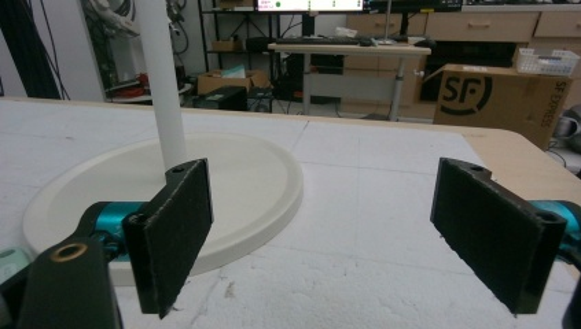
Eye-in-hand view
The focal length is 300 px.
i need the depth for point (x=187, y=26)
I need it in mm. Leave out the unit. 3113
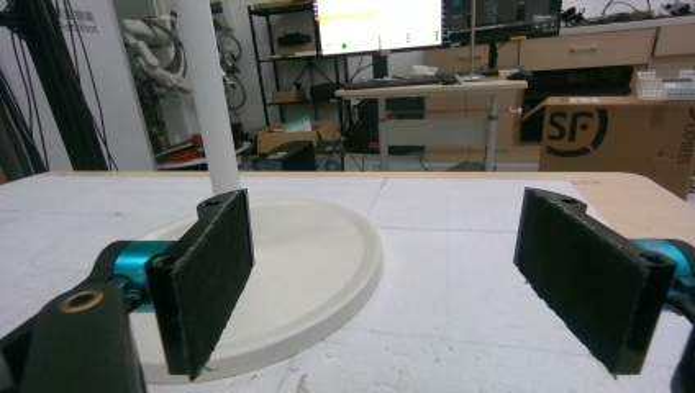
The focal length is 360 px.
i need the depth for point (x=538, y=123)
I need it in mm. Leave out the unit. 2349
